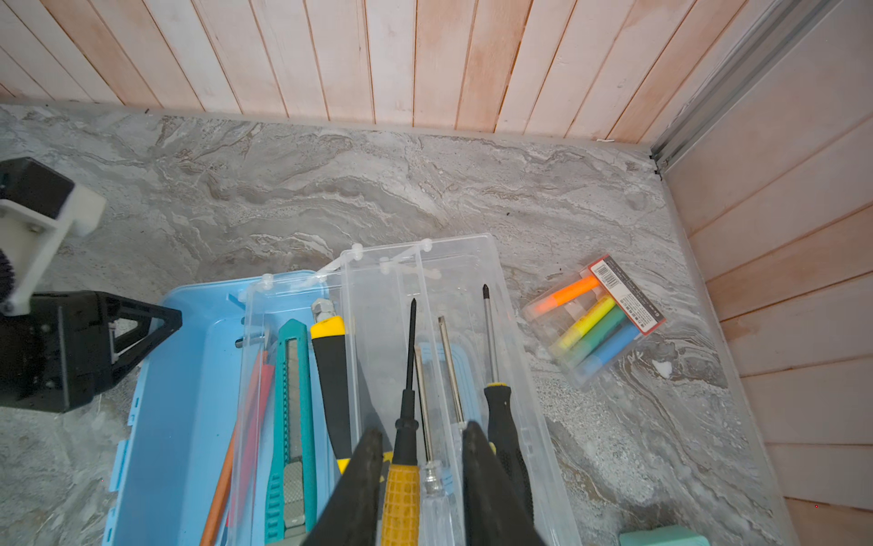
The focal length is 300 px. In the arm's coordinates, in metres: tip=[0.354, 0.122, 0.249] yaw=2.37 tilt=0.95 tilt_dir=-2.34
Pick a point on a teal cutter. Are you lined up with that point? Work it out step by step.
Teal cutter: pixel (293, 401)
Spot straight below the gripper: (411, 441)
Error right in the image ≈ -0.093 m
Error up in the image ≈ 0.027 m
Image right, in the arm's axes = (cos(yaw), sin(yaw)) = (cos(2.37), sin(2.37)) = (-0.717, 0.697)
Image up, in the arm's axes = (-sin(yaw), cos(yaw)) = (-0.697, -0.717)
Move = error right * image right + error up * image up = -0.093 * (-0.717, 0.697) + 0.027 * (-0.697, -0.717) = (0.048, -0.084) m
Target = tip + move = (0.354, 0.122) + (0.048, -0.084) = (0.402, 0.038) m
Length of the move = sqrt(0.048^2 + (-0.084)^2) = 0.097 m
Lined up (within 0.02 m)? 0.097 >= 0.02, so no
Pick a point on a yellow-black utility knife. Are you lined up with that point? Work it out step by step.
Yellow-black utility knife: pixel (331, 378)
Spot straight below the gripper: (411, 441)
Error right in the image ≈ -0.062 m
Error up in the image ≈ 0.041 m
Image right, in the arm's axes = (cos(yaw), sin(yaw)) = (cos(2.37), sin(2.37)) = (-0.717, 0.697)
Image up, in the arm's axes = (-sin(yaw), cos(yaw)) = (-0.697, -0.717)
Move = error right * image right + error up * image up = -0.062 * (-0.717, 0.697) + 0.041 * (-0.697, -0.717) = (0.016, -0.073) m
Target = tip + move = (0.354, 0.122) + (0.016, -0.073) = (0.370, 0.049) m
Length of the move = sqrt(0.016^2 + (-0.073)^2) = 0.075 m
Lined up (within 0.02 m)? 0.075 >= 0.02, so no
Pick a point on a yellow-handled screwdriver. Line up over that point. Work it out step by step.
Yellow-handled screwdriver: pixel (400, 496)
Spot straight below the gripper: (411, 441)
Error right in the image ≈ -0.006 m
Error up in the image ≈ -0.027 m
Image right, in the arm's axes = (cos(yaw), sin(yaw)) = (cos(2.37), sin(2.37)) = (-0.717, 0.697)
Image up, in the arm's axes = (-sin(yaw), cos(yaw)) = (-0.697, -0.717)
Move = error right * image right + error up * image up = -0.006 * (-0.717, 0.697) + (-0.027) * (-0.697, -0.717) = (0.023, 0.015) m
Target = tip + move = (0.354, 0.122) + (0.023, 0.015) = (0.377, 0.137) m
Length of the move = sqrt(0.023^2 + 0.015^2) = 0.027 m
Already lined up (within 0.02 m)? 0.027 >= 0.02, so no
